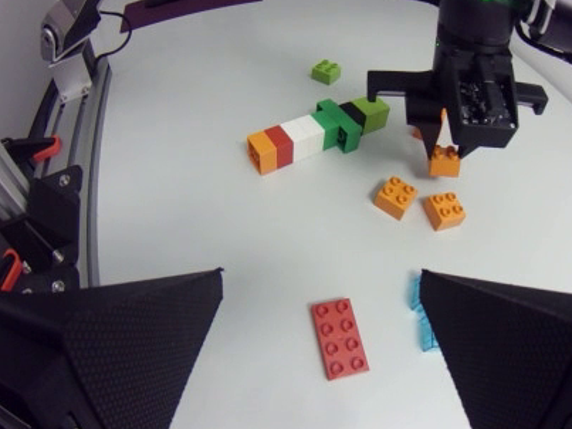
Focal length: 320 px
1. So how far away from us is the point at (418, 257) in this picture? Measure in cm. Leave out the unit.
28
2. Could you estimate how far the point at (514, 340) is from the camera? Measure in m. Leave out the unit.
0.05
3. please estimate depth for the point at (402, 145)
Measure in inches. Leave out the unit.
14
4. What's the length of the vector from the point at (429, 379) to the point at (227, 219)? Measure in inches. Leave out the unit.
9
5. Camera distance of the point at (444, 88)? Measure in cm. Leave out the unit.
19
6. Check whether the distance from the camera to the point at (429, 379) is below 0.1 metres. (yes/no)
no
